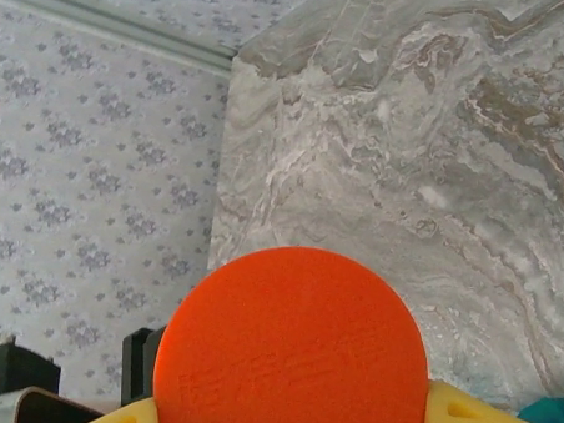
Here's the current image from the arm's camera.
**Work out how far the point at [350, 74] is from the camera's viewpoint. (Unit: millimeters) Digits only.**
523

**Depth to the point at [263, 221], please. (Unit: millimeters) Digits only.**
629

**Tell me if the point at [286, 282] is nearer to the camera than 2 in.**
no

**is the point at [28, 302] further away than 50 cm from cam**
yes

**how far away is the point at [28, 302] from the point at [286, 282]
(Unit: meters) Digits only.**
0.703

